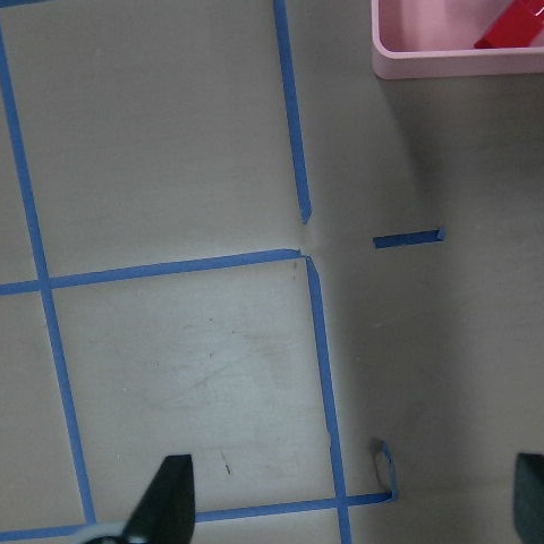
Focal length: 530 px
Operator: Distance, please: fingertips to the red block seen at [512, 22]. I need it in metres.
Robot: 0.37m.
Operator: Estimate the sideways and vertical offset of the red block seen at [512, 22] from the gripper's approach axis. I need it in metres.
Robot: 0.14m to the right; 0.22m up.
